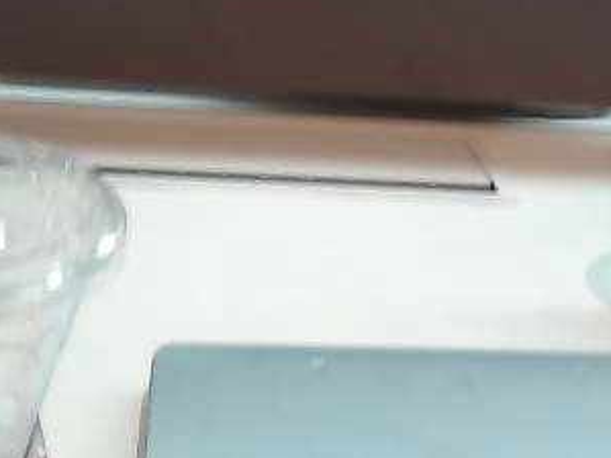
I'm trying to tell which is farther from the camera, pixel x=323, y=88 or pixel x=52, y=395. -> pixel x=323, y=88
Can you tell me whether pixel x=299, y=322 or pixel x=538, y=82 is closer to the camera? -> pixel x=299, y=322
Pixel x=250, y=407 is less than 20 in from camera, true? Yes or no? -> yes
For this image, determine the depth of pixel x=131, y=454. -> 14.5 in
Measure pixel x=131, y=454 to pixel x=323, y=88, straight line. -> 17.0 in
